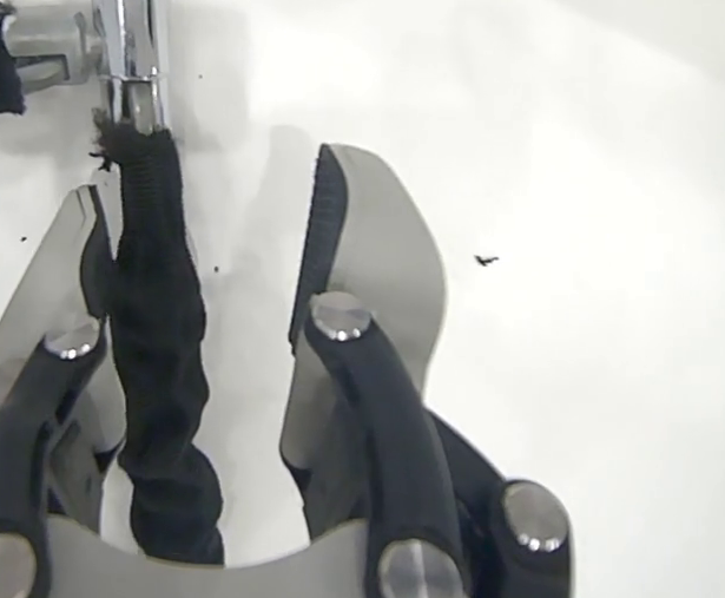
**Question:** Check which of the spot at pixel (437, 365) and the spot at pixel (48, 336) is farther from the camera. Reply in plain English.
**Answer:** Looks like the spot at pixel (437, 365).

**Question:** Check which of the spot at pixel (441, 76) and the spot at pixel (637, 363) is farther from the camera. Reply in plain English.
**Answer:** Looks like the spot at pixel (637, 363).

**Question:** Check which of the spot at pixel (51, 161) and the spot at pixel (72, 296) is farther from the camera. Reply in plain English.
**Answer:** Looks like the spot at pixel (51, 161).

**Question:** what depth is the spot at pixel (507, 264) at
Measure in millimetres. Reply in plain English.
**Answer:** 192 millimeters or so.

